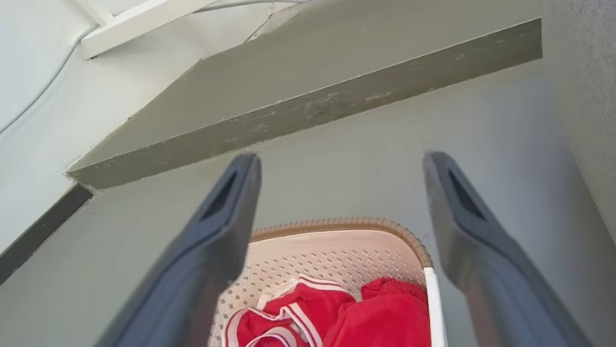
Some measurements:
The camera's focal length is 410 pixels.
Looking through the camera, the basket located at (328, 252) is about 43.4cm away.
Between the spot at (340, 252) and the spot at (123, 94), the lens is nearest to the spot at (340, 252).
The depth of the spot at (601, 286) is 38.6cm.
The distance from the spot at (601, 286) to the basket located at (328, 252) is 26.6cm.
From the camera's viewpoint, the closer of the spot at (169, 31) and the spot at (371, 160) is the spot at (371, 160).
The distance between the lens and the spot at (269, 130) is 73.6cm.
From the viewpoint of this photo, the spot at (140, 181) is 86.0cm away.
